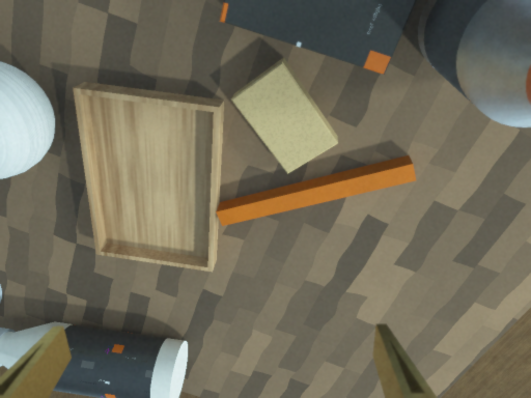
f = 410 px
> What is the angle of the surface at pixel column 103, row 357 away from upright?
27°
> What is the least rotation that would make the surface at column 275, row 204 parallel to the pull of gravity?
90°
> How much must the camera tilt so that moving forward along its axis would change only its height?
31°
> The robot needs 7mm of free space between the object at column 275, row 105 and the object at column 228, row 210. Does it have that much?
Yep
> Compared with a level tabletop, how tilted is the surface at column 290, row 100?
0°
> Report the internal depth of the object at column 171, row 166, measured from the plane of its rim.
11mm
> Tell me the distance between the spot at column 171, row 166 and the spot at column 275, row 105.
83mm
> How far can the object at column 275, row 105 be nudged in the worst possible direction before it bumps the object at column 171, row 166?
8mm
